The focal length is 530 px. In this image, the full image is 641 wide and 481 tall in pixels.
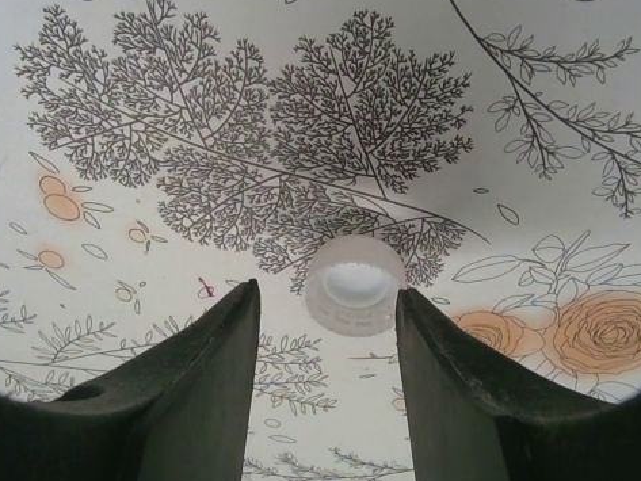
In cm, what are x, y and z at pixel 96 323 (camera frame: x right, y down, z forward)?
(-8.2, 3.0, 19.9)

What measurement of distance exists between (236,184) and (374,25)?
6.0 cm

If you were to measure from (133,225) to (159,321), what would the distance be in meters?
0.042

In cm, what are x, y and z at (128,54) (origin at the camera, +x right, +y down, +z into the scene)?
(-4.9, -4.7, 13.5)

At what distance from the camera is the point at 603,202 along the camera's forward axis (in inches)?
5.61

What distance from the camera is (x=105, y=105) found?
5.70 inches

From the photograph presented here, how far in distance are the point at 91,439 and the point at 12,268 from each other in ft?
0.537

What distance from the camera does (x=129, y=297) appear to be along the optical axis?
188 millimetres

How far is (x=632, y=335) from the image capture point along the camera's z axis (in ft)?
0.555

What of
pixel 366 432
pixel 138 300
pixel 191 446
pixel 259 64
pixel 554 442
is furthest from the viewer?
pixel 366 432

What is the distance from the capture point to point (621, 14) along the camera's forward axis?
0.376ft

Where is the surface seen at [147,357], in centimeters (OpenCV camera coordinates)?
(-3.0, 2.0, 9.2)

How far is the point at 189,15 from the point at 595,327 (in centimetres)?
15.2

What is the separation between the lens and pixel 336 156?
5.71 inches

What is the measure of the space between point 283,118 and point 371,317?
0.068m

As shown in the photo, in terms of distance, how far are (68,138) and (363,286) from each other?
0.316 feet

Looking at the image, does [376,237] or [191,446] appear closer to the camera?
[191,446]

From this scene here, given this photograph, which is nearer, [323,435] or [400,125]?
[400,125]

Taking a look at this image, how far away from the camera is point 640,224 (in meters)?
0.145

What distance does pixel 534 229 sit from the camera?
15.0cm

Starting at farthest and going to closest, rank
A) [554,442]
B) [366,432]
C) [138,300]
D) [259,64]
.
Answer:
[366,432] → [138,300] → [259,64] → [554,442]

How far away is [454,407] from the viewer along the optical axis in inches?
2.98

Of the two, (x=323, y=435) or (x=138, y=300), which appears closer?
(x=138, y=300)
